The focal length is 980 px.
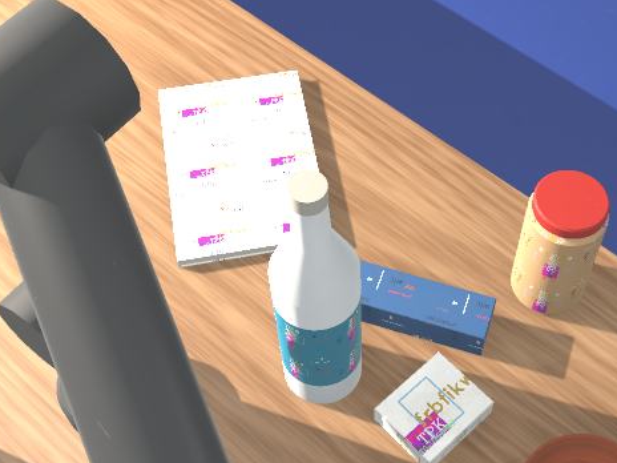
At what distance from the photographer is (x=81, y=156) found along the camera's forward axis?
0.532 m

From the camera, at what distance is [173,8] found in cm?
125.2

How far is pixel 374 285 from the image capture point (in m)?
0.971

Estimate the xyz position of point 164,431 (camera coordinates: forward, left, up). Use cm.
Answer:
(49.0, 7.1, -9.8)

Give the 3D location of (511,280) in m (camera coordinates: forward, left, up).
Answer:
(0.999, -0.209, -0.050)

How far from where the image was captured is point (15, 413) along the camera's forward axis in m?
0.958

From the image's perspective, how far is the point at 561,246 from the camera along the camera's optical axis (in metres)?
0.877

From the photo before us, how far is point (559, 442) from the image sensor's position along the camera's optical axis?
883mm

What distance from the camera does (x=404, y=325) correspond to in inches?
38.02

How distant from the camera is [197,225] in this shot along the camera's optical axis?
105.1cm

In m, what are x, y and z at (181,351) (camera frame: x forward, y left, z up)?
(0.521, 0.066, -0.063)

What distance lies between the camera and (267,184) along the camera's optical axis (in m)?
1.077
